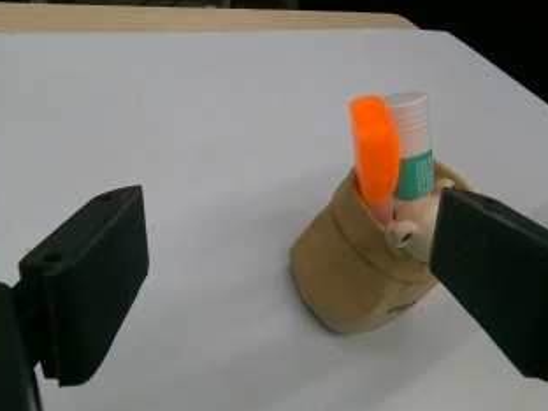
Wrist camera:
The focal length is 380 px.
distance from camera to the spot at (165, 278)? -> about 20.9cm
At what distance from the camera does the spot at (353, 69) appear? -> about 43.4cm
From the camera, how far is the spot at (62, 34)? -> about 33.2cm
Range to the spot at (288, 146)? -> about 31.3cm
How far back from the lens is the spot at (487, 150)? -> about 39.5cm
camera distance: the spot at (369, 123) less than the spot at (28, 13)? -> yes
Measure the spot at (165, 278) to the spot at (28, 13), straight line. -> about 33.7cm
